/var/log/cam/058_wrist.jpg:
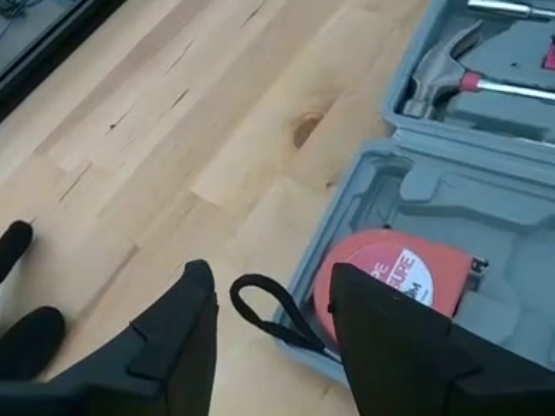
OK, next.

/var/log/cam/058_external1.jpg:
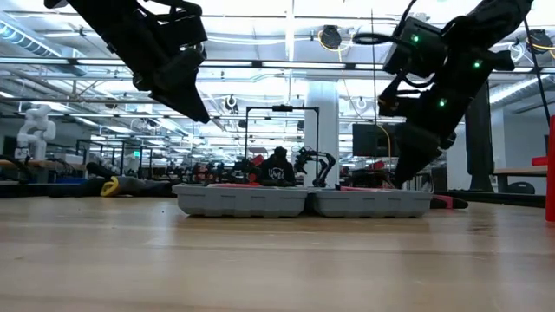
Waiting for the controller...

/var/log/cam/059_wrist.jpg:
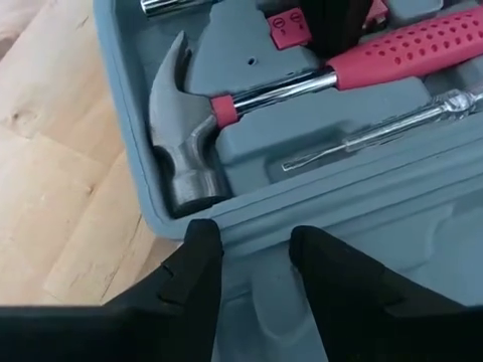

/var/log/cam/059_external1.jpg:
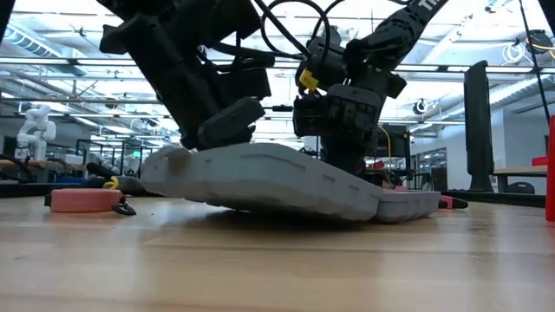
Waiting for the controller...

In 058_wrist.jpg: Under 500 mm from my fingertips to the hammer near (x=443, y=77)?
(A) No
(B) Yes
B
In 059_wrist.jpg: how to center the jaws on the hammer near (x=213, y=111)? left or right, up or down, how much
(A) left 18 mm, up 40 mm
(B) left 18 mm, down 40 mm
A
